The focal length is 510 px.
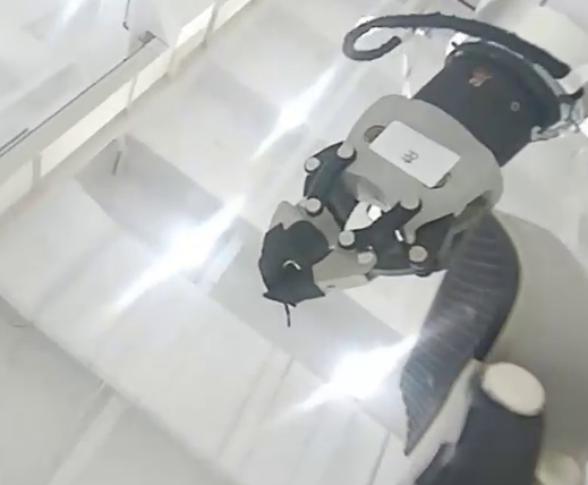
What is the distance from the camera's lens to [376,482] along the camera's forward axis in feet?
27.116

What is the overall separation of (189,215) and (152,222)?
2.197 ft

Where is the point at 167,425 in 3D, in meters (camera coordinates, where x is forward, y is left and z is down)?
(7.261, 1.897, 2.637)

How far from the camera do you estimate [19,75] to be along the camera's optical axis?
8234 millimetres

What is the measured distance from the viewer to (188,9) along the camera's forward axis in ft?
24.406

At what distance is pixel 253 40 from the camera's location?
33.913 ft

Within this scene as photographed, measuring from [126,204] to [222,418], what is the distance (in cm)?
378.7

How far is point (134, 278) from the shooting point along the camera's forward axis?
305.37 inches

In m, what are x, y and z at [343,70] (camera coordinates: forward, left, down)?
(10.939, -0.950, -3.691)

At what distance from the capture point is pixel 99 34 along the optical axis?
308.10 inches

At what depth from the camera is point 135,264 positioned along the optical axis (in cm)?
782.8

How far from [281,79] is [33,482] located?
27.114ft

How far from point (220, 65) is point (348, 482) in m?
7.656

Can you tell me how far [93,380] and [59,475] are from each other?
1.304 metres

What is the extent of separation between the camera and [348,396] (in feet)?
28.097

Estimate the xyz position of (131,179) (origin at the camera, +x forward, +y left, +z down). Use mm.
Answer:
(8472, 2890, -1120)

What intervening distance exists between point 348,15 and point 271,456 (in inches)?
368.14

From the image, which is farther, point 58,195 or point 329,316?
point 329,316

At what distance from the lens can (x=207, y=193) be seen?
345.83 inches
